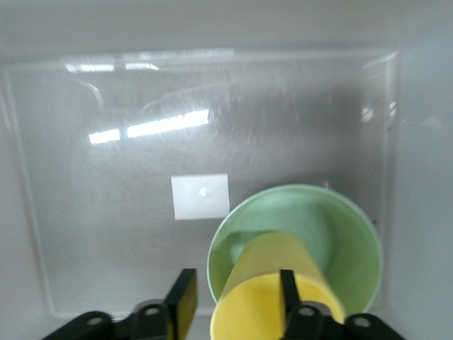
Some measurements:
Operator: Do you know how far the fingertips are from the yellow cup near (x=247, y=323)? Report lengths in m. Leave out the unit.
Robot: 0.020
